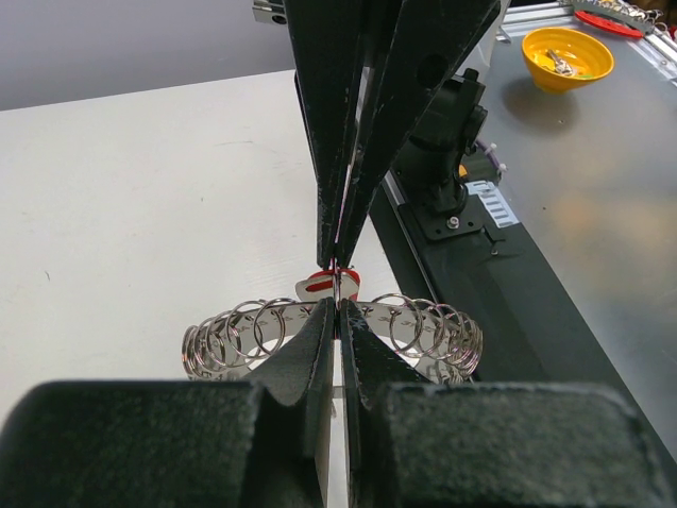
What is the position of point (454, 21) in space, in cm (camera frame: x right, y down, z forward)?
(2.7, -5.4, 9.7)

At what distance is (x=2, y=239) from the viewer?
0.45 m

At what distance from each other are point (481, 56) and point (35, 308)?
48.2 centimetres

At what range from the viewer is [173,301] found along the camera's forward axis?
415 millimetres

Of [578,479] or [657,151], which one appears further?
[657,151]

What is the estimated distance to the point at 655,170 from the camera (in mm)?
534

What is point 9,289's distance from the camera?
0.42 m

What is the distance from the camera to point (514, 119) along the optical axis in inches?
22.80

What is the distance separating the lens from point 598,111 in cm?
59.7

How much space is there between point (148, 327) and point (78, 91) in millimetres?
437

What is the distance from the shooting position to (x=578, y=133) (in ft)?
1.86

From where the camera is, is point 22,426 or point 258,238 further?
point 258,238

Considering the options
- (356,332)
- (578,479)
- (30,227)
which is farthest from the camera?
(30,227)

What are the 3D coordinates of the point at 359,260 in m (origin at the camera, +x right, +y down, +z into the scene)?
(0.023, 0.007, 0.448)

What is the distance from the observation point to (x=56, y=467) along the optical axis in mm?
30

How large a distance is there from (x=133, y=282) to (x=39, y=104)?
0.39m

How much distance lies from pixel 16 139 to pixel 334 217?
0.58 metres

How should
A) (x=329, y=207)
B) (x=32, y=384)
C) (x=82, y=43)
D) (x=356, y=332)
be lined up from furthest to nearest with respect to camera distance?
(x=82, y=43)
(x=32, y=384)
(x=329, y=207)
(x=356, y=332)

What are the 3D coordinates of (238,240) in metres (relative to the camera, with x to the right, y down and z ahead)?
(-0.109, -0.014, 0.457)

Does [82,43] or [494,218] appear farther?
[82,43]

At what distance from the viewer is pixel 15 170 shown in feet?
1.65

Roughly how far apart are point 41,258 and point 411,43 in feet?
1.55

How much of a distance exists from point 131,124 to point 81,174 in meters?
0.10
